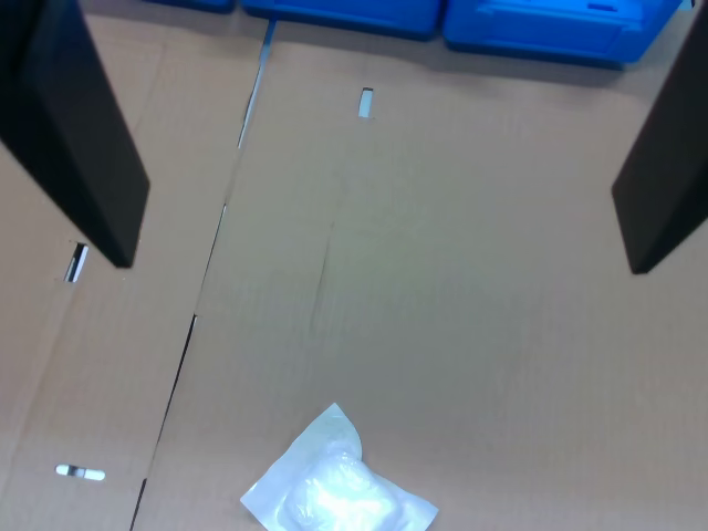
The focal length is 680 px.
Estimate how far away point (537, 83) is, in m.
0.524
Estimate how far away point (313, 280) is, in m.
0.439
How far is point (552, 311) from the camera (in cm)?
43.8
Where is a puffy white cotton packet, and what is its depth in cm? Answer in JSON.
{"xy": [321, 487], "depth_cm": 35.1}
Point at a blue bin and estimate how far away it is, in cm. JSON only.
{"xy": [601, 30], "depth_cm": 48.9}
